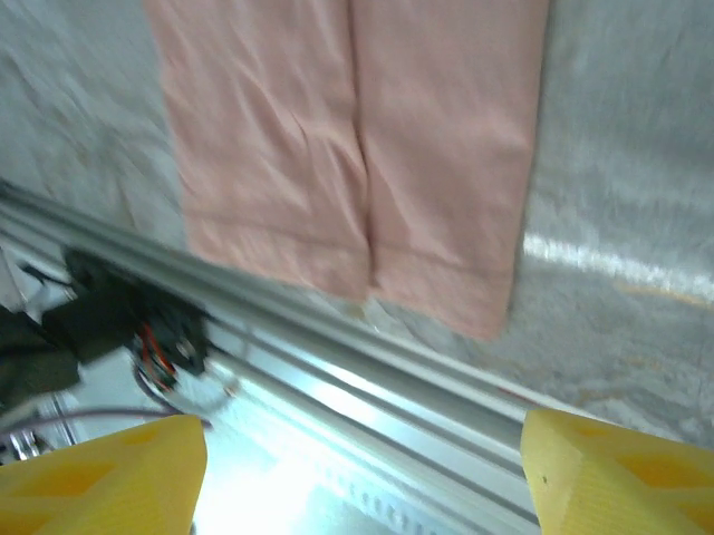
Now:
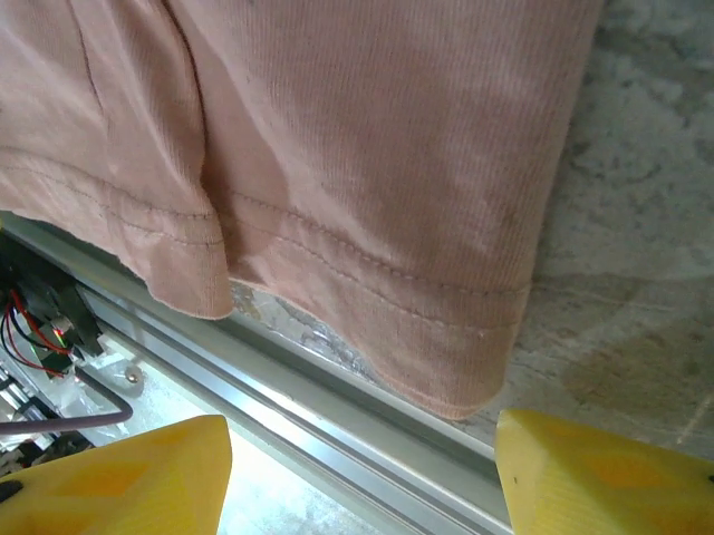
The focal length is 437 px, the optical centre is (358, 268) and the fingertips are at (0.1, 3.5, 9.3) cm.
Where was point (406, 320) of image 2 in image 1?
[464, 290]
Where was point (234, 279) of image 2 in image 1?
[368, 287]
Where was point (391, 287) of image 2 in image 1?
[458, 275]
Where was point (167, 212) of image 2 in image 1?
[345, 250]
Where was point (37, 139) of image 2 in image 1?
[255, 217]
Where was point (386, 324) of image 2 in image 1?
[454, 294]
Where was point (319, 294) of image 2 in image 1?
[417, 288]
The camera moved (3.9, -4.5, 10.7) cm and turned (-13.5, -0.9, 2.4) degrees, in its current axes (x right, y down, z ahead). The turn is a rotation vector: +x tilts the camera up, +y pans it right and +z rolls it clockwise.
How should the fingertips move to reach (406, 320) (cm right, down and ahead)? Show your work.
Match in image 1: (464, 290)
Lens distortion: small
With the camera's turn undone = (464, 290) rotated by (13.5, 0.9, -2.4) degrees = (472, 181)
Disparity in y = 181 - 320 = -139 px
Pixels from centre = 181 - 268 = -87 px
Depth = (focal length * move down - pixels from centre * move ahead) / disparity = (437 * (-4.5) - (-87) * 10.7) / (-139) = (-1966.5 - (-930.9)) / (-139) = -1035.6 / (-139) = 7.5 cm
Right of the camera = (x - centre x) * depth / focal length = (406 - 358) * 7.5 / 437 = 0.8 cm
Down from the camera = (y - centre y) * depth / focal length = (320 - 268) * 7.5 / 437 = 0.9 cm
Offset = (right, down, depth) - fingertips = (0.8, 0.9, 7.5) - (0.1, 3.5, 9.3) = (0.7, -2.6, -1.8) cm
Between the fingers? no
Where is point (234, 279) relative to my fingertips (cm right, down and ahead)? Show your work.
Match in image 1: (368, 287)
Lens distortion: small
With the camera's turn undone = (368, 287) rotated by (13.5, 0.9, -2.4) degrees = (374, 182)
Disparity in x = 374 - 234 = 140 px
Pixels from centre = 374 - 358 = 16 px
Depth = (focal length * move right - pixels from centre * move ahead) / disparity = (437 * 3.9 - 16 * 10.7) / 140 = (1704.3 - 171.2) / 140 = 1533.1 / 140 = 11.0 cm
Right of the camera = (x - centre x) * depth / focal length = (234 - 358) * 11.0 / 437 = -3.1 cm
Down from the camera = (y - centre y) * depth / focal length = (279 - 268) * 11.0 / 437 = 0.3 cm
Offset = (right, down, depth) - fingertips = (-3.1, 0.3, 11.0) - (0.1, 3.5, 9.3) = (-3.2, -3.2, 1.7) cm
Between the fingers? no
